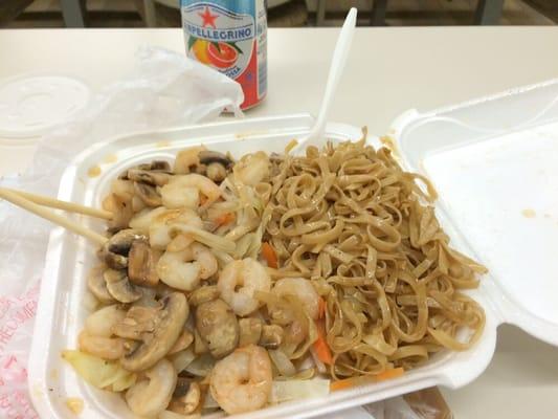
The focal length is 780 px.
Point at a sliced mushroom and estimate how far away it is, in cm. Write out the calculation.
Location: (160, 334)
Opposite edges: (134, 371), (185, 298)
Apparent size = sqrt((185 - 134)^2 + (371 - 298)^2) = 89 px
True size: about 4.5 cm
Depth = focal length * true size / apparent size = 780 * 4.5 / 89 = 39.4 cm
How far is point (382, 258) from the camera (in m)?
0.44
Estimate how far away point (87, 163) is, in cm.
49.5
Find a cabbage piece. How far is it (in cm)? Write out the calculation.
Location: (99, 371)
Opposite edges: (62, 355), (132, 383)
Apparent size = sqrt((132 - 62)^2 + (383 - 355)^2) = 75 px
True size: about 3.8 cm
Depth = focal length * true size / apparent size = 780 * 3.8 / 75 = 39.5 cm
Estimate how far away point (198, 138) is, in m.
0.53
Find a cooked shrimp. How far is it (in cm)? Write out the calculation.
Location: (163, 223)
Opposite edges: (130, 225), (200, 218)
Apparent size = sqrt((200 - 130)^2 + (225 - 218)^2) = 70 px
True size: about 4.0 cm
Depth = focal length * true size / apparent size = 780 * 4.0 / 70 = 44.6 cm
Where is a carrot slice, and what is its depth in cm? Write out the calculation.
Location: (366, 379)
Opposite edges: (330, 388), (404, 371)
Apparent size = sqrt((404 - 330)^2 + (388 - 371)^2) = 76 px
True size: about 3.9 cm
Depth = focal length * true size / apparent size = 780 * 3.9 / 76 = 40.0 cm
